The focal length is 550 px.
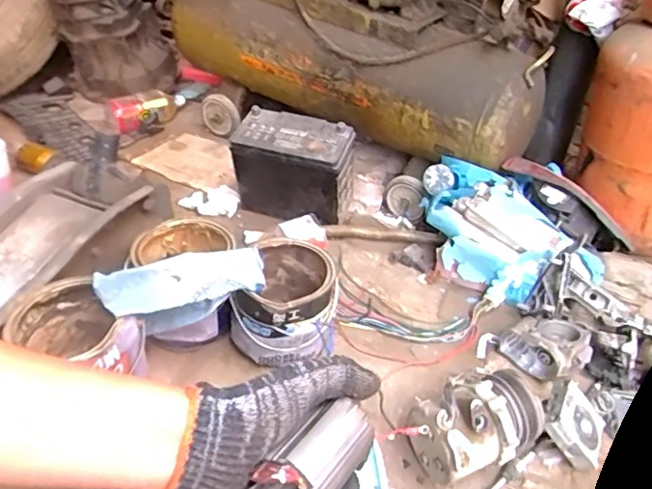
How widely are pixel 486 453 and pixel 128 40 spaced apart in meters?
1.474

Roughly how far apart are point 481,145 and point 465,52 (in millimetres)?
200

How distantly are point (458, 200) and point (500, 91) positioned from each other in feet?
0.778

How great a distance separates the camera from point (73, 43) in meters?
1.550

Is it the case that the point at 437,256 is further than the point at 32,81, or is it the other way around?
the point at 32,81

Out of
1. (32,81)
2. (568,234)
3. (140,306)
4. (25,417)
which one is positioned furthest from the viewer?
(32,81)

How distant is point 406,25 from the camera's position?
1.129 m

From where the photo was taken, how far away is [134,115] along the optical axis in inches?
58.95

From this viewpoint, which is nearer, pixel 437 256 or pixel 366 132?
pixel 437 256

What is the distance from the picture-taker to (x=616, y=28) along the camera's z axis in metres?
1.007

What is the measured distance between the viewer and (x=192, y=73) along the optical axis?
5.777ft

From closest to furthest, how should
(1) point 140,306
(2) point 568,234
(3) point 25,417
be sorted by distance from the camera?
(3) point 25,417 → (1) point 140,306 → (2) point 568,234

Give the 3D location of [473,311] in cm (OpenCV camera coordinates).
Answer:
(27.1, 12.1, 99.3)

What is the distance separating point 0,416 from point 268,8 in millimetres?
1196

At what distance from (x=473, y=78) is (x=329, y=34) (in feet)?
1.176

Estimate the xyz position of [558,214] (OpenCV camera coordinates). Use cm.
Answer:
(44.1, -5.7, 100.2)

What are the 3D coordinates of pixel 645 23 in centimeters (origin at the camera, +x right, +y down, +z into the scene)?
(56.8, -39.3, 91.2)

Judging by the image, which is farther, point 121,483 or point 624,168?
point 624,168

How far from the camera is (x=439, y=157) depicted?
1175 mm

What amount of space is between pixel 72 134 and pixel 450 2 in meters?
1.035

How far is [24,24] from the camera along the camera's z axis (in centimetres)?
149.2

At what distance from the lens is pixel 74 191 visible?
104.7 centimetres

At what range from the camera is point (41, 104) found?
1.600 metres
